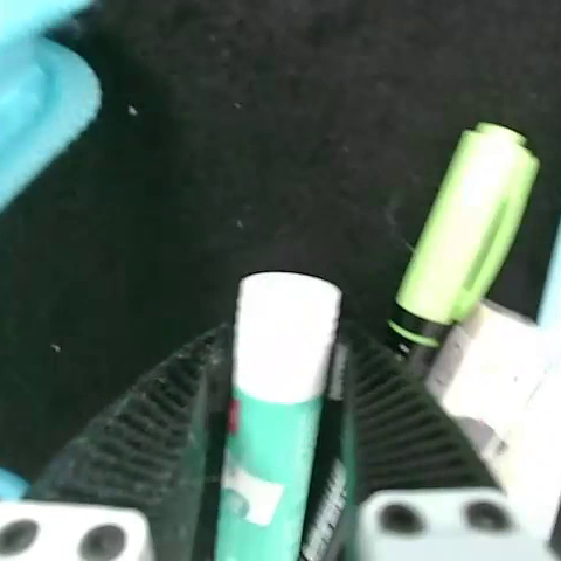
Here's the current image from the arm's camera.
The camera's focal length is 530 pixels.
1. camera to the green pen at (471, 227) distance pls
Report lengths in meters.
0.112
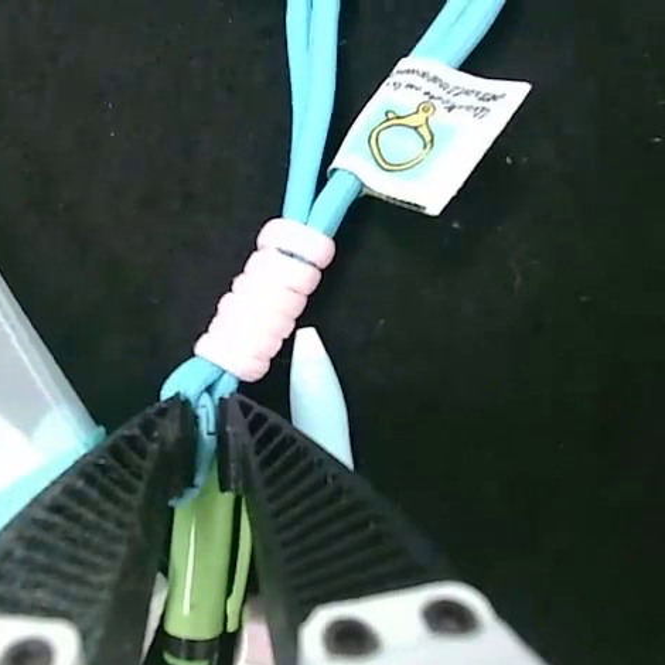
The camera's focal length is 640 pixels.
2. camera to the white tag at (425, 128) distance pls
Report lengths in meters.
0.136
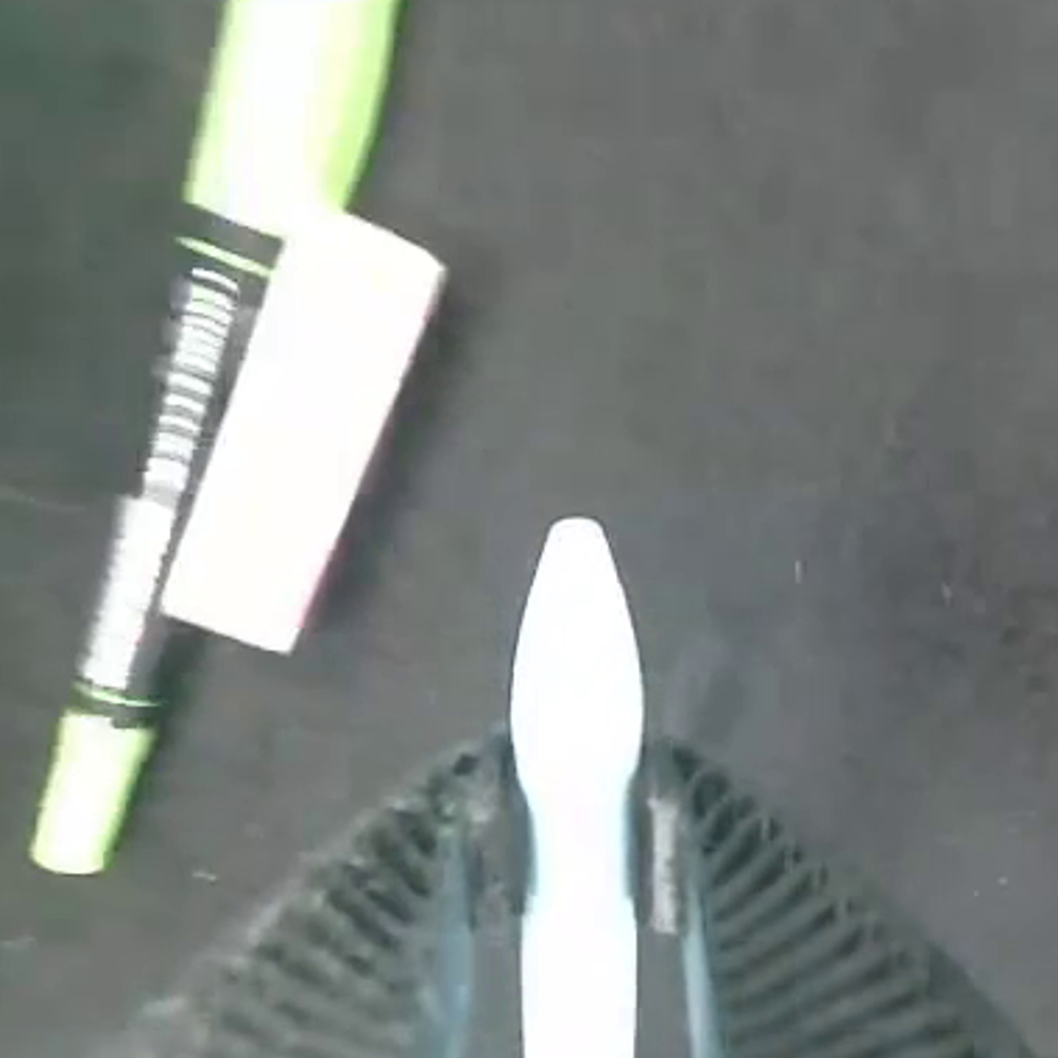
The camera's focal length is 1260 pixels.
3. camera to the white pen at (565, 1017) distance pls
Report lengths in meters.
0.136
